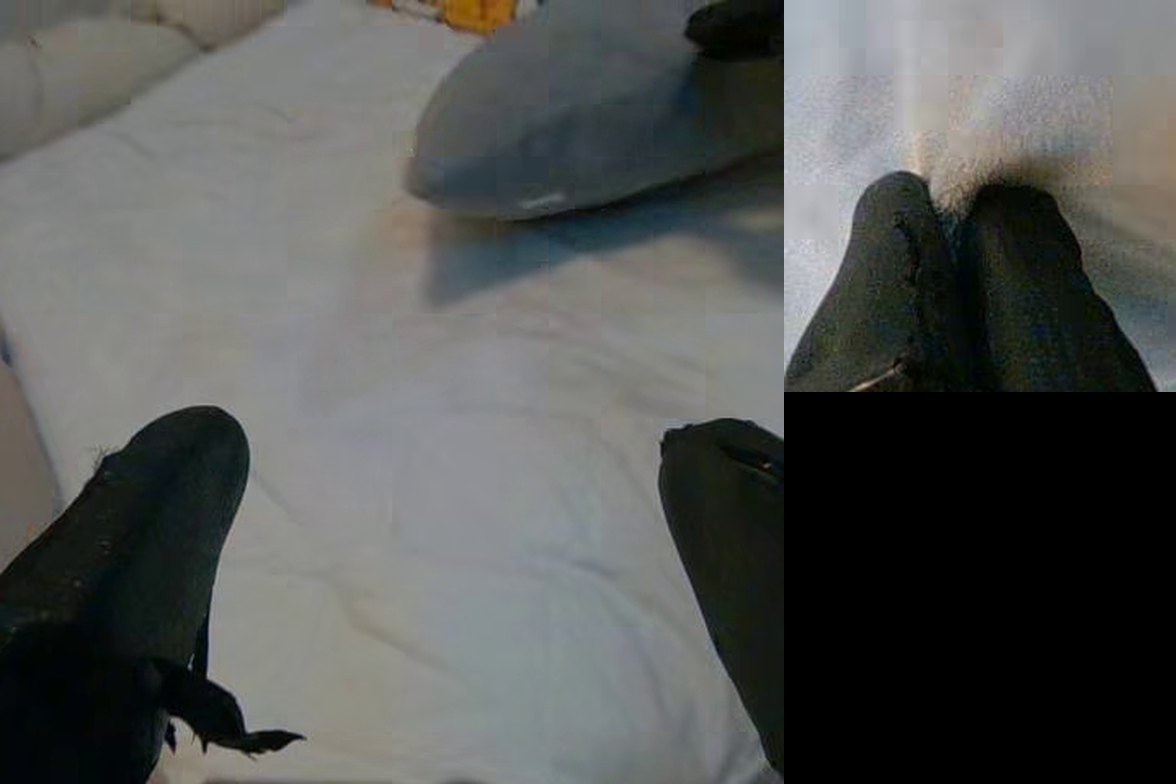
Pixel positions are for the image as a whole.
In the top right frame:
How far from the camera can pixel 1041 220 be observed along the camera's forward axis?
0.255ft

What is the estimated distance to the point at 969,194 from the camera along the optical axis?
3.25 inches

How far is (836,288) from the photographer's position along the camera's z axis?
0.236ft

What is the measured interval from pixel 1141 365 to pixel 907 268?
24 mm

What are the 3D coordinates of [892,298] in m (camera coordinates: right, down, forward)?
(-0.009, 0.010, 0.067)

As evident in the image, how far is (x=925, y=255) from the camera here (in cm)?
7.3

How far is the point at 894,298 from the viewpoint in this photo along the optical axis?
6.7 cm

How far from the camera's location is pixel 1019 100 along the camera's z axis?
3.38 inches

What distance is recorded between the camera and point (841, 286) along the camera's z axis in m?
0.072

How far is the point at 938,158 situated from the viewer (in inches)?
3.39

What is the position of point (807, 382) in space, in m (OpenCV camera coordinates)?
(-0.016, 0.018, 0.065)

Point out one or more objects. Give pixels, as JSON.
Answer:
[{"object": "grey pillow", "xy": [1151, 4]}]
